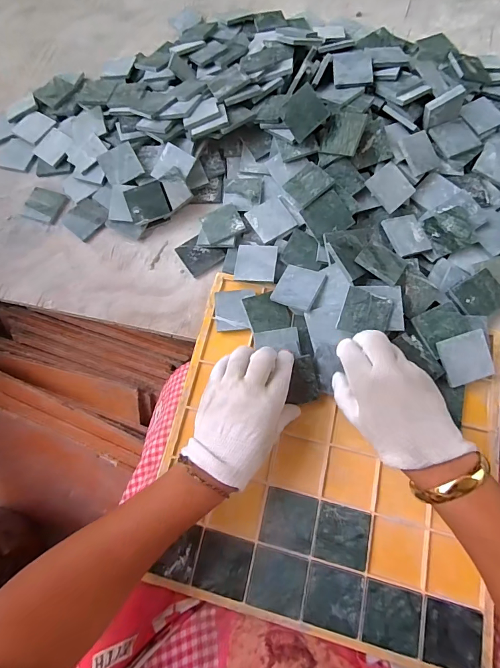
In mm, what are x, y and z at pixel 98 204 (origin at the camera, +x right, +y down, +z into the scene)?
(-203, -175, 484)

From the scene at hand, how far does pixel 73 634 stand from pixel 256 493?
180mm

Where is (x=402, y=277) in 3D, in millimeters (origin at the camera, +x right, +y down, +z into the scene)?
(166, -63, 409)

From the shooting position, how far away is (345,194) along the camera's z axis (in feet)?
1.415

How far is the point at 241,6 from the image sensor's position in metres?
0.580

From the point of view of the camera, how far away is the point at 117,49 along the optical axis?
0.575 metres

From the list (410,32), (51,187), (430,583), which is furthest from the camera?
(410,32)

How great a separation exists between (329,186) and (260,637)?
1.475 feet

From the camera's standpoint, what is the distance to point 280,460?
0.392m

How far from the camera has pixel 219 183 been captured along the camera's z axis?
488mm

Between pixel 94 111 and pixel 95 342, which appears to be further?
pixel 95 342

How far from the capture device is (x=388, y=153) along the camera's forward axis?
0.430 meters

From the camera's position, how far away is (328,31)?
0.544 meters

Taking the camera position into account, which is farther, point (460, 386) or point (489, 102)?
point (489, 102)

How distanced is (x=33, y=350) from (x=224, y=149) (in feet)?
1.495

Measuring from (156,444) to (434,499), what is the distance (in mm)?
286

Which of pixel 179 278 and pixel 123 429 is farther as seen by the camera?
pixel 123 429

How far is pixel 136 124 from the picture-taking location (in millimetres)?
483

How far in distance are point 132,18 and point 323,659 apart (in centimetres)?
88.5

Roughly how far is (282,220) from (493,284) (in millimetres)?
242

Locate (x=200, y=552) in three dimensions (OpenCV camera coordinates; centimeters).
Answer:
(-4.8, 20.9, 37.4)

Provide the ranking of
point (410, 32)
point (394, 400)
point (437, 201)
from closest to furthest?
point (394, 400) < point (437, 201) < point (410, 32)

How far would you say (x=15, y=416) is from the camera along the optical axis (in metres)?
0.626
